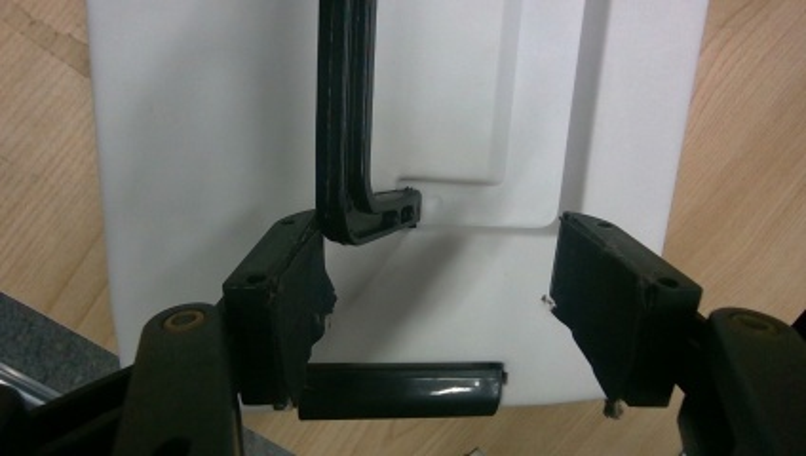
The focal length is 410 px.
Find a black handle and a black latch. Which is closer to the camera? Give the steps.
Black handle: at (345, 122), depth ≈ 8.0 cm
Black latch: at (400, 390), depth ≈ 13.7 cm
Comparison: 8.0 < 13.7
Closer: black handle
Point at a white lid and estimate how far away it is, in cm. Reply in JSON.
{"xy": [189, 143], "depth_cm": 12.4}
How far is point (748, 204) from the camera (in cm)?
16.6
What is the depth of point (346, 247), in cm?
13.4
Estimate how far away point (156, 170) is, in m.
0.124
